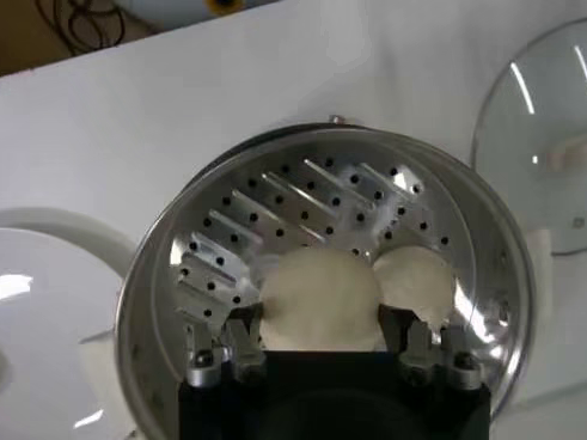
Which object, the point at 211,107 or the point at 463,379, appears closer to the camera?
the point at 463,379

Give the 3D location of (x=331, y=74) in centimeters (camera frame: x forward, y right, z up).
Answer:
(42.7, 4.2, 15.9)

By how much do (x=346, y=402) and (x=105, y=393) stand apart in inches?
8.75

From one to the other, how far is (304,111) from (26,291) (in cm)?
37.3

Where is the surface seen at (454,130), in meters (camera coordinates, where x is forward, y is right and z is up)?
(0.456, 0.190, 0.105)

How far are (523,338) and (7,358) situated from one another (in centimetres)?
54.7

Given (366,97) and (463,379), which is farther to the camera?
(366,97)

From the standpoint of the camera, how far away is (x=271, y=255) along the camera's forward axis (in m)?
0.323

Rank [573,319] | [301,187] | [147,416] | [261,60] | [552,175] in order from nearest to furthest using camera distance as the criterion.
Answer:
[147,416]
[301,187]
[261,60]
[552,175]
[573,319]

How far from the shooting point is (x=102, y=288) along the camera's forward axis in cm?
43.8

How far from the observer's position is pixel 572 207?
0.492m

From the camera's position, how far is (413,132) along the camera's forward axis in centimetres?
45.1

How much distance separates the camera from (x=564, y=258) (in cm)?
51.3

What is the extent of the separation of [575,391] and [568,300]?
146 millimetres

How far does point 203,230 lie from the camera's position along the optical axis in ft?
1.017

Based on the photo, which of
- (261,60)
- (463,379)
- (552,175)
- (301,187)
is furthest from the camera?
(552,175)

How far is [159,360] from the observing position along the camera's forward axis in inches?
11.30

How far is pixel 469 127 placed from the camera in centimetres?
45.6

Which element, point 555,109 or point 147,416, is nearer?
point 147,416

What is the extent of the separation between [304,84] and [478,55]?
0.202 metres

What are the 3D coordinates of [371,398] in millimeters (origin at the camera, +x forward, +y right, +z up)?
(134, 27, -62)

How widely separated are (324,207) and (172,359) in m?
0.167

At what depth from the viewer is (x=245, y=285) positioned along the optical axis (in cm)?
32.4
